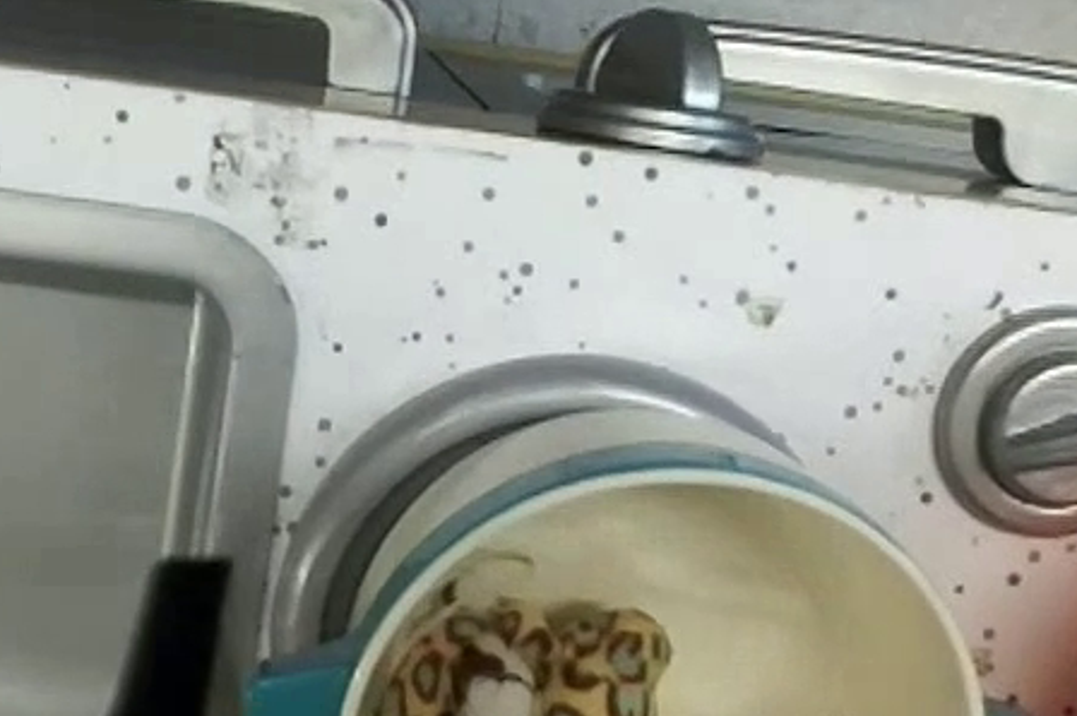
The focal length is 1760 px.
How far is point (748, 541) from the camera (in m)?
0.38
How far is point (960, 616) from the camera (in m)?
0.42
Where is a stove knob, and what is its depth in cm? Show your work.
Position in the image: (1061, 385)
Opposite edges: (1056, 308), (1056, 534)
Apparent size = 534 - 308 = 226 px
Real size ~ 5.3 cm
Depth = focal length * real size / apparent size = 1760 * 5.3 / 226 = 41.3 cm
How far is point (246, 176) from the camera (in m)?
0.39
